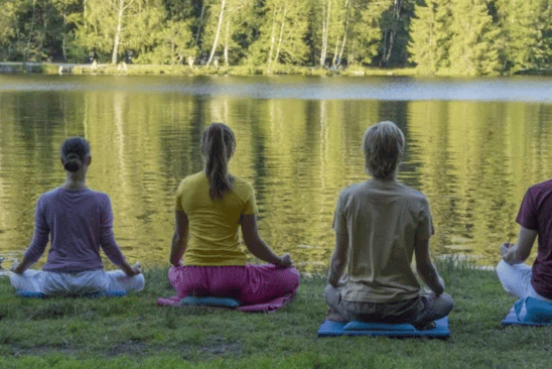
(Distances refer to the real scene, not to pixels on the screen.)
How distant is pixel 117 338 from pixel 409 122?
2882cm

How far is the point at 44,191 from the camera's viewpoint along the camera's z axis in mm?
18400

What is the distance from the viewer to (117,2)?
67142mm

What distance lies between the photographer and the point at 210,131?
20.0 ft

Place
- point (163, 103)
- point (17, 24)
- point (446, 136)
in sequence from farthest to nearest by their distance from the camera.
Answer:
1. point (17, 24)
2. point (163, 103)
3. point (446, 136)

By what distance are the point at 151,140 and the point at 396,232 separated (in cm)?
2223

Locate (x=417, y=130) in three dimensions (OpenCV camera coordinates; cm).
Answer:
(441, -168, 3094)

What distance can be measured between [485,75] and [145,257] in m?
67.1

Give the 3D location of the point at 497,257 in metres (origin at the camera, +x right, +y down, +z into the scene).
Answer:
(2.94, 0.97, 13.22)

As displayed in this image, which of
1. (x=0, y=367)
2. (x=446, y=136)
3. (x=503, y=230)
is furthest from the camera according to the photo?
(x=446, y=136)

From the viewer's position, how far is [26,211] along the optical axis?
16.5 meters

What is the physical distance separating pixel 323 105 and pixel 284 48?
32.6m

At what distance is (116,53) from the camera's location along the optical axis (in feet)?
228

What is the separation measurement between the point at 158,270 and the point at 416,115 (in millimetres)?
28629

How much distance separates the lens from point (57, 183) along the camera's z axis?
64.5 feet

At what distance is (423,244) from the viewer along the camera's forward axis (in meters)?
5.48

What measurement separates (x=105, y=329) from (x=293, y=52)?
224 ft

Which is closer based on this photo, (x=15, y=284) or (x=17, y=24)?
(x=15, y=284)

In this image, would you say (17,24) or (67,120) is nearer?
(67,120)

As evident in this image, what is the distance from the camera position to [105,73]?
6781cm

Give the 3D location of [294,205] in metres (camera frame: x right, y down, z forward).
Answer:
(0.33, 0.36, 17.46)

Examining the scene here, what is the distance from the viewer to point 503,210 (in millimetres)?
17012
